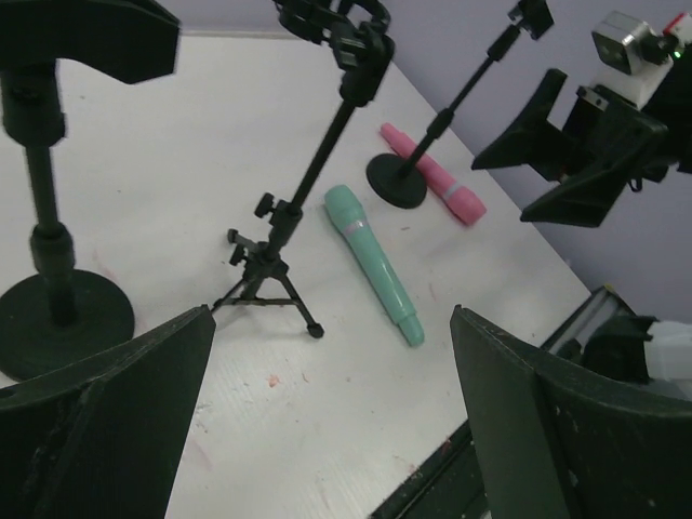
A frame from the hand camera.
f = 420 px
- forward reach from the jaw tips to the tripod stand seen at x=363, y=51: 0.156 meters
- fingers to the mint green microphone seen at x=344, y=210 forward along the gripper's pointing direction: 0.329 meters
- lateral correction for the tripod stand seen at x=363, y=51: right
